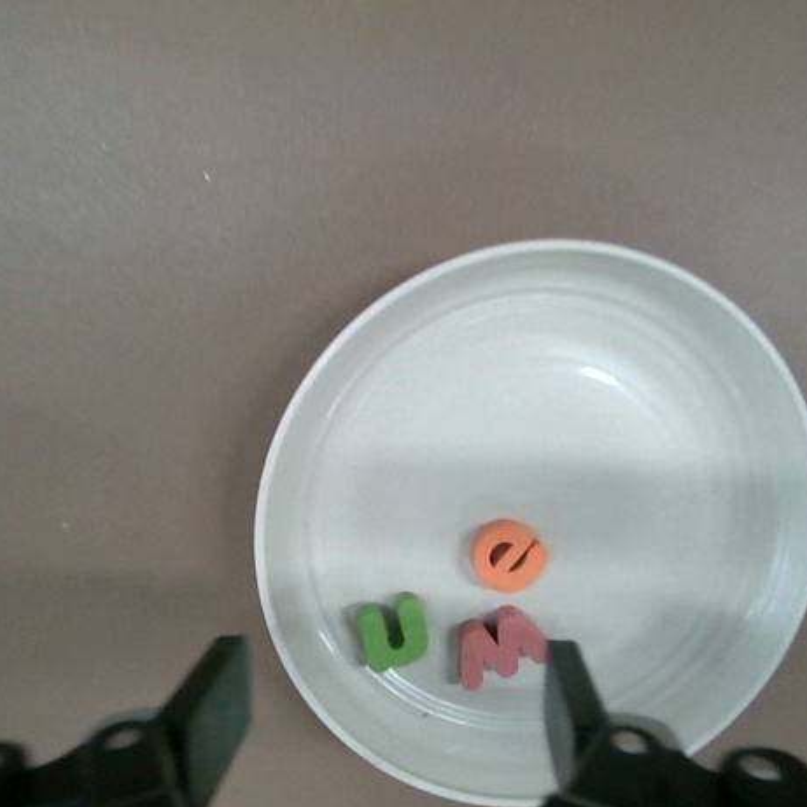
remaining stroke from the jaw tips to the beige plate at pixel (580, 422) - 87mm
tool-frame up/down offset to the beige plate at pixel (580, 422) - up: 50mm
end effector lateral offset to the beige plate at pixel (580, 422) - right: 60mm
